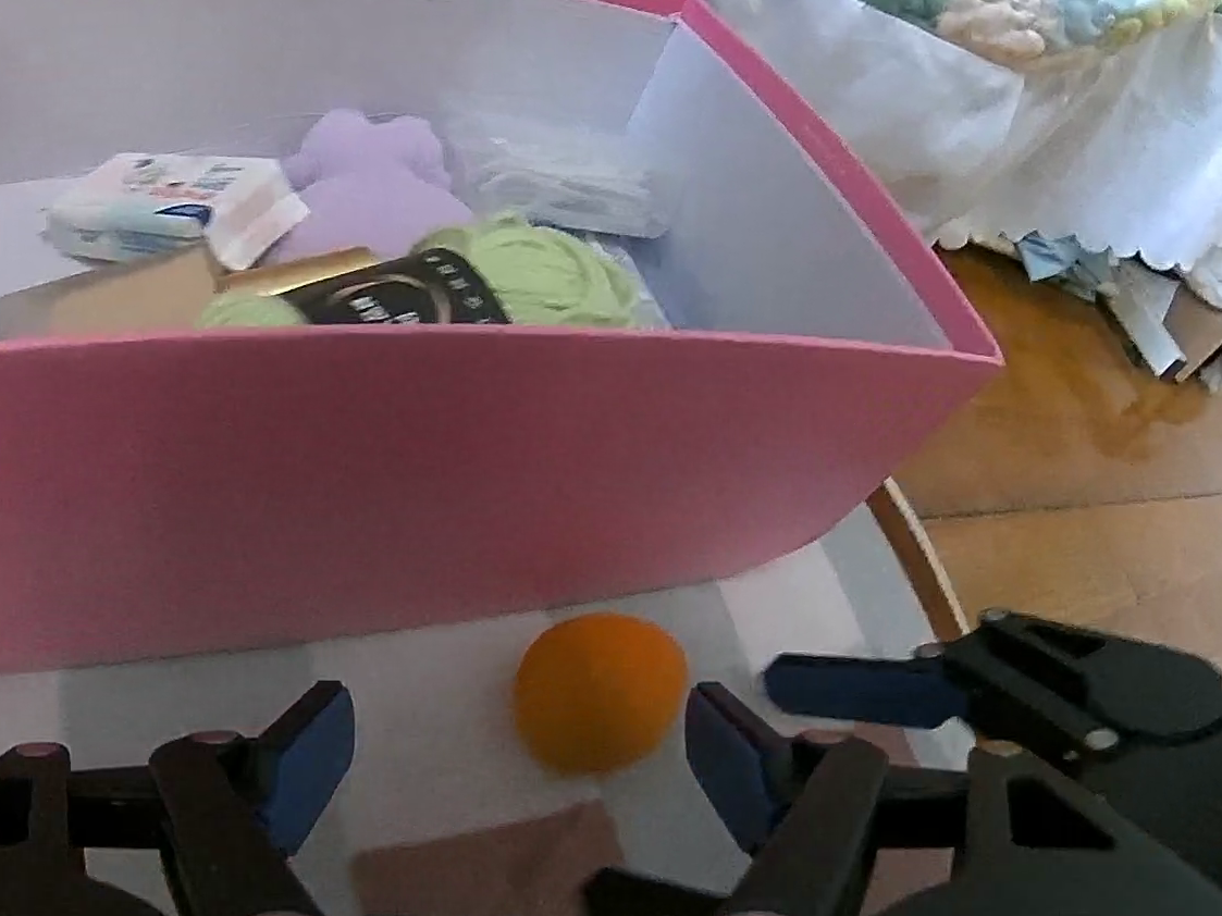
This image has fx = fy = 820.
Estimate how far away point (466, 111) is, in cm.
29.1
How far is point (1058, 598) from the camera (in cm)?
33.0
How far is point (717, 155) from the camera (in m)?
0.275
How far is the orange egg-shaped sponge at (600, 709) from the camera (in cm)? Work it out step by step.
Physical size ≈ 3.8 cm
Edge pixels: (600, 614), (600, 772)
Size in the image = 772 - 614 = 158 px
Depth = focal length × physical size / size in the image = 820 × 3.8 / 158 = 19.7 cm
